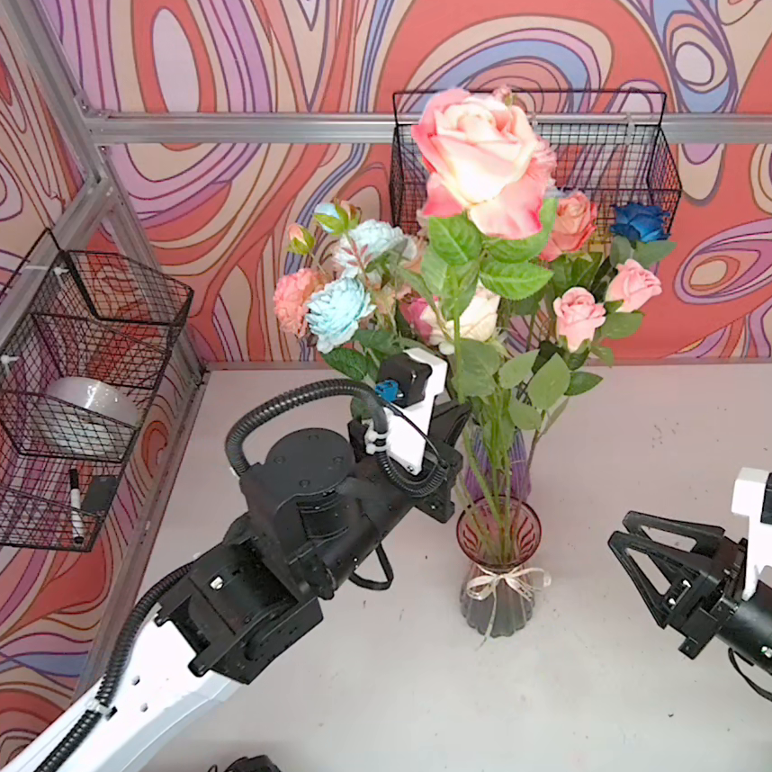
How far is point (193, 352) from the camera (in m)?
1.23
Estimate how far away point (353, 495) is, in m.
0.44
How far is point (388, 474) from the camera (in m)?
0.50
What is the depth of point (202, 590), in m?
0.44
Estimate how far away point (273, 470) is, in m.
0.42
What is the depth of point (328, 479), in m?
0.42
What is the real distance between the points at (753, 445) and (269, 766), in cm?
87.4
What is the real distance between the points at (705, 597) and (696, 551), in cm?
6.2
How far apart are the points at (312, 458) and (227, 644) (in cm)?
13.0
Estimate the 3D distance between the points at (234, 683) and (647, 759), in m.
0.57
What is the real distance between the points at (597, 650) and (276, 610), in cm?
56.9
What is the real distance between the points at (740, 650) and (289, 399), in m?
0.39
